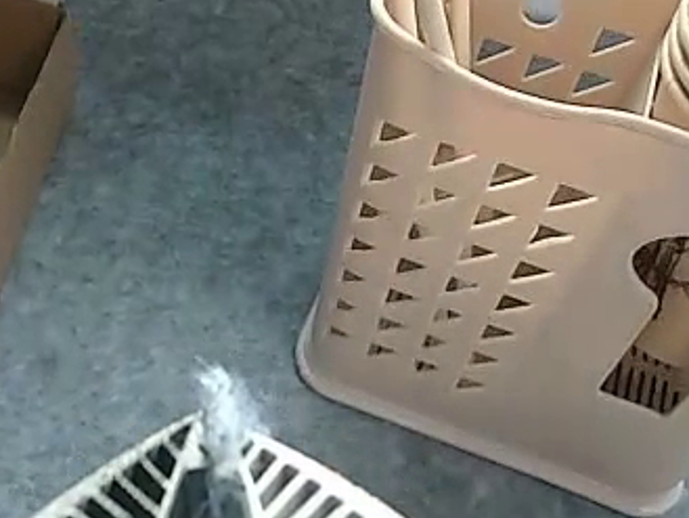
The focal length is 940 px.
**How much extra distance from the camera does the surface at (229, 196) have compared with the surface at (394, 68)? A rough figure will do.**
Approx. 7 inches

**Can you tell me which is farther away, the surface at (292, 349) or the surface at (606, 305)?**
The surface at (292, 349)

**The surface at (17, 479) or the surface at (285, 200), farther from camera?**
The surface at (285, 200)

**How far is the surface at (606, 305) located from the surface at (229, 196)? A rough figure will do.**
Approx. 7 inches

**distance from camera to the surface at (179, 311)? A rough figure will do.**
Approx. 14 inches

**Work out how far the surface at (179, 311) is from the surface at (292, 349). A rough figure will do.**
Approx. 2 inches

